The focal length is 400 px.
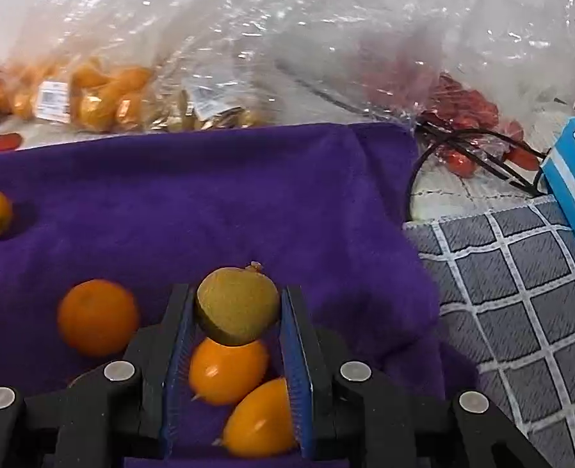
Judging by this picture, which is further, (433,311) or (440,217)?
(440,217)

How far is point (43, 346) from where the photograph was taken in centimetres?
18.1

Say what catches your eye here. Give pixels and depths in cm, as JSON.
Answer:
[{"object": "grey checked blanket", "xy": [518, 311], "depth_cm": 20.6}, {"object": "yellow-green fruit", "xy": [238, 305], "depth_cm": 11.1}, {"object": "purple towel", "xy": [166, 195], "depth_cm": 25.7}, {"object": "larger orange", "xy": [98, 317], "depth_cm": 16.9}]

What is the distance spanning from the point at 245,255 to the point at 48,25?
0.293 meters

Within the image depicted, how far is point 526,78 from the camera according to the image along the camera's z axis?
12.08 inches

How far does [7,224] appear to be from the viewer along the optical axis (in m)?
0.224

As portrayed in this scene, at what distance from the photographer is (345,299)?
21.0cm

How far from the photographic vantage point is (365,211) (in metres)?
0.217

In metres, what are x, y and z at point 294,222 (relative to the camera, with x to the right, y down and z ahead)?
(0.005, -0.007, 0.243)

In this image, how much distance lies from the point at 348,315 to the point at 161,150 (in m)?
0.163

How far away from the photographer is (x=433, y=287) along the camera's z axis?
167 mm

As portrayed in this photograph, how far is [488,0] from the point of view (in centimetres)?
32.2

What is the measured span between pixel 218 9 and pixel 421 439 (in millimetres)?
299

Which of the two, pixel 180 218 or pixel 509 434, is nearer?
pixel 509 434

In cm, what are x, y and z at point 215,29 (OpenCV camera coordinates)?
(-5.2, -15.5, 26.7)

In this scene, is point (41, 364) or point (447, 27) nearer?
point (41, 364)

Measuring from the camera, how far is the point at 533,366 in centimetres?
18.1

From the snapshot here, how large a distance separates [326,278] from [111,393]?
16.0 cm
